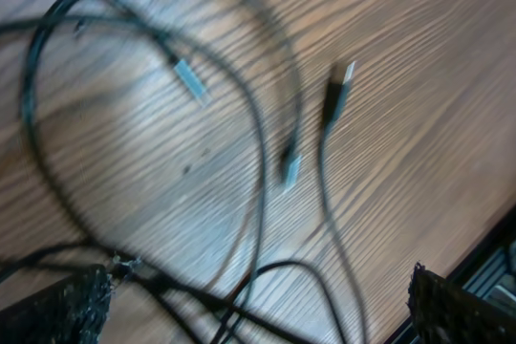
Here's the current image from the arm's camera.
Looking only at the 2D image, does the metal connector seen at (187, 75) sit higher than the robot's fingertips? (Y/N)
Y.
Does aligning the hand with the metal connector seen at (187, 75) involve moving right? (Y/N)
N.
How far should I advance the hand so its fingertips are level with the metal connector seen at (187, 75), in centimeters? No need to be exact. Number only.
11
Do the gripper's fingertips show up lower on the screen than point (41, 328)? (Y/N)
N.
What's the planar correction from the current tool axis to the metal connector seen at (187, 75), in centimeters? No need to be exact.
left 4 and up 4
